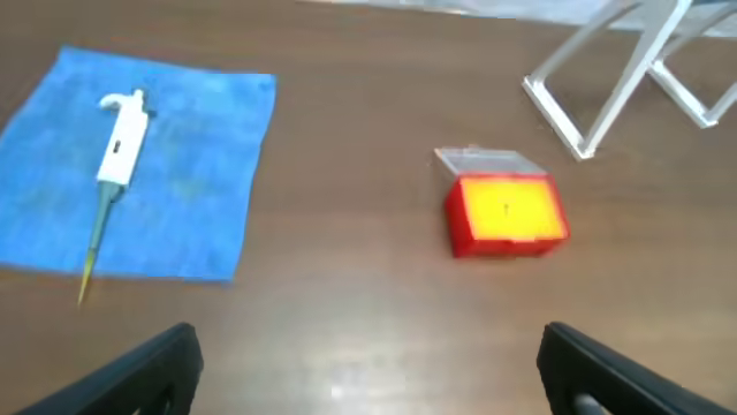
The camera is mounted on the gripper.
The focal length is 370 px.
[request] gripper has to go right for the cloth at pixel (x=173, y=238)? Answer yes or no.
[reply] no
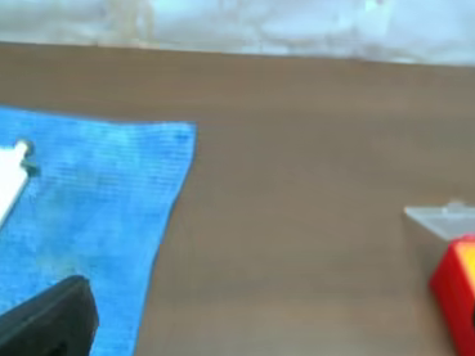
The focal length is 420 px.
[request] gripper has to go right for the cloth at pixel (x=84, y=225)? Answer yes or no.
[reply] no
